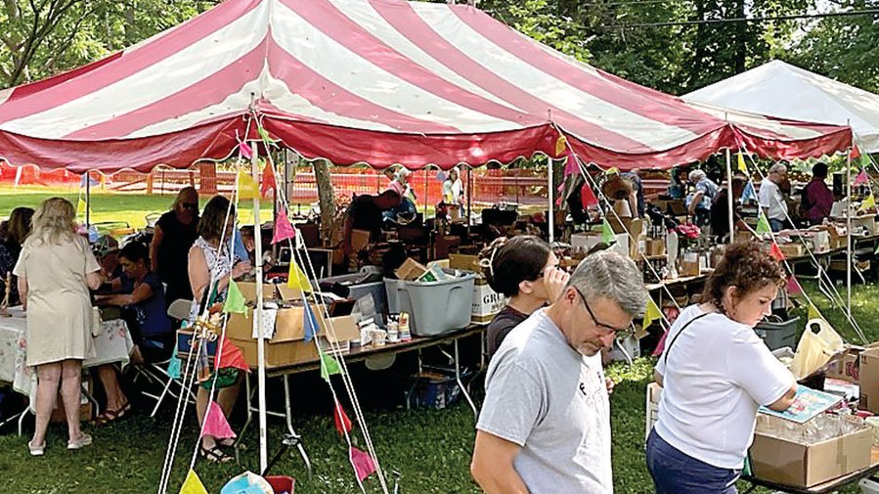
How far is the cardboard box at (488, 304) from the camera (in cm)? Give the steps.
Edges: (484, 281), (484, 323)
Real size ≈ 30.7 cm
Size in pixels = 323 - 281 = 42 px
Focal length ≈ 960 px
Depth = focal length * real size / size in pixels = 960 * 30.7 / 42 = 701.7 cm
